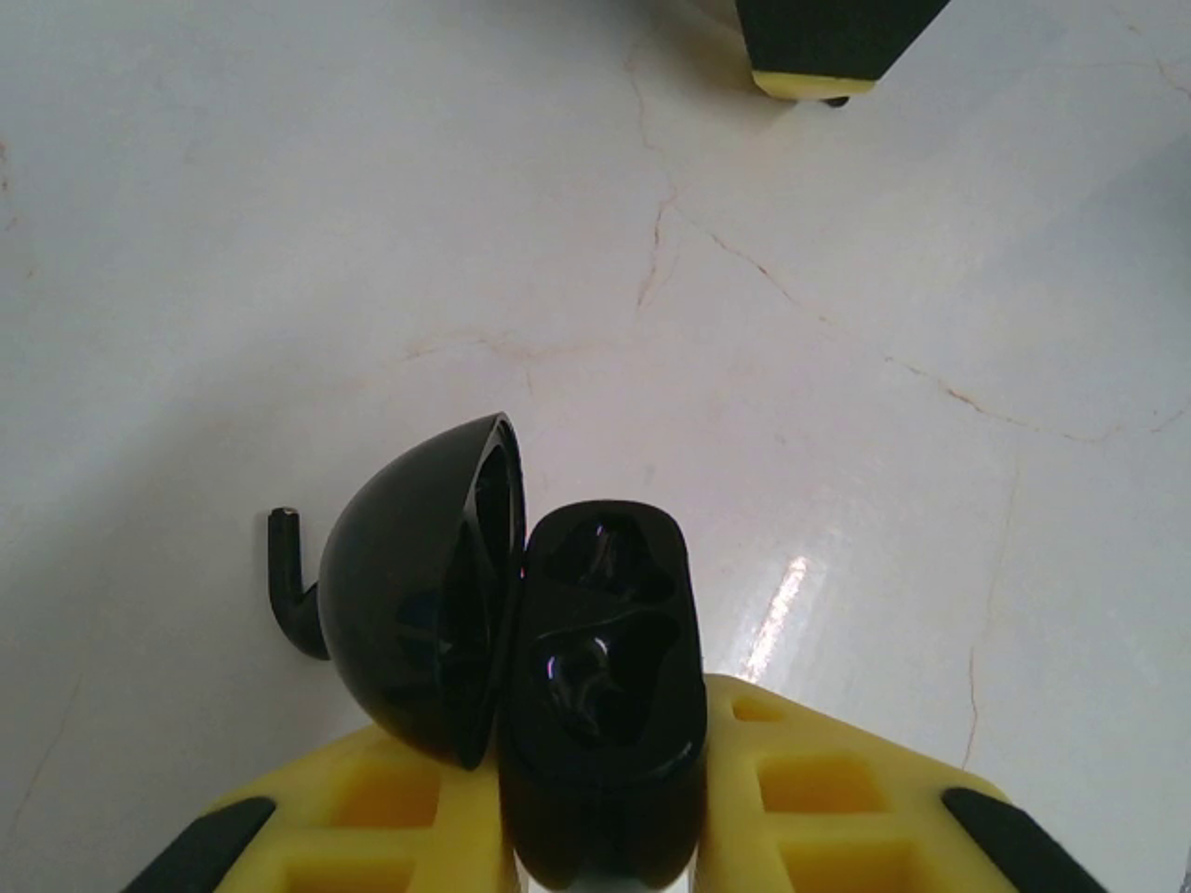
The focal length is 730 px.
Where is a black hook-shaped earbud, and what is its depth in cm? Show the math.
Pixel: (287, 581)
Edges: (277, 508), (303, 653)
Apparent span = √((303 − 277)² + (653 − 508)²) = 147 px
True span ≈ 3.0 cm
Depth = focal length × true span ÷ apparent span = 730 × 3.0 ÷ 147 = 14.9 cm
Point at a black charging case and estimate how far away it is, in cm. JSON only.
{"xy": [600, 689], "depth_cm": 7.4}
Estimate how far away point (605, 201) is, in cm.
20.6
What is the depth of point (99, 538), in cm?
14.1
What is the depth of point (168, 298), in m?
0.160
